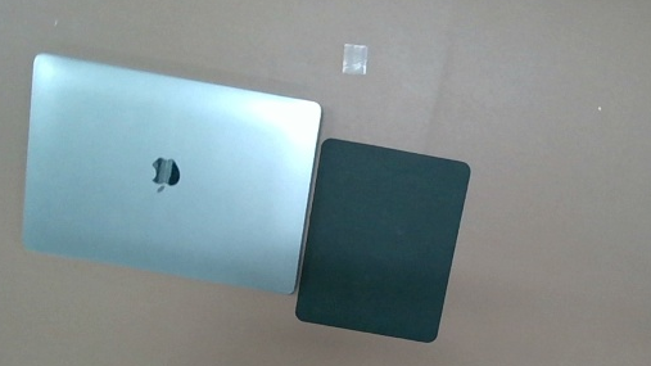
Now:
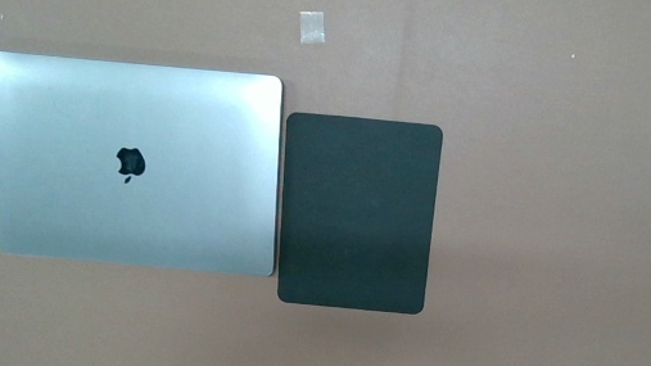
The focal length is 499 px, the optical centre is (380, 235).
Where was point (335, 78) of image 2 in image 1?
[372, 110]
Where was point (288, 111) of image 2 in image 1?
[324, 136]
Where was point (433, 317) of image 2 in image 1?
[445, 347]
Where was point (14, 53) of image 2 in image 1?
[64, 58]
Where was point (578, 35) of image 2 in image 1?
[605, 89]
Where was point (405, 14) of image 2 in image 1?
[444, 55]
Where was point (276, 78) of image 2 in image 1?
[316, 104]
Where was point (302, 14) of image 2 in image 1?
[346, 46]
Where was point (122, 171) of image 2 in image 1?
[156, 180]
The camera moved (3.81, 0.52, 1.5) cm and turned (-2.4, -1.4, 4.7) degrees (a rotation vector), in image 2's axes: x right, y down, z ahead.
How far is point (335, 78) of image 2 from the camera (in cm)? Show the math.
Match in image 1: (372, 110)
Lens distortion: small
Without the rotation = (372, 110) rotated by (2.4, 1.4, -4.7) degrees = (373, 88)
Disparity in x = 373 - 335 = 38 px
Pixels from centre = 373 - 380 = -7 px
Depth = (focal length · move right - pixels from centre · move ahead) / disparity = (499 · 3.81 - (-7) · 1.5) / 38 = (1901.19 - (-10.5)) / 38 = 1911.69 / 38 = 50.3 cm
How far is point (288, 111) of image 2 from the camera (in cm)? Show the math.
Match in image 1: (324, 136)
Lens distortion: small
Without the rotation = (324, 136) rotated by (2.4, 1.4, -4.7) degrees = (327, 119)
Disparity in x = 327 - 288 = 39 px
Pixels from centre = 327 - 380 = -53 px
Depth = (focal length · move right - pixels from centre · move ahead) / disparity = (499 · 3.81 - (-53) · 1.5) / 39 = (1901.19 - (-79.5)) / 39 = 1980.69 / 39 = 50.8 cm
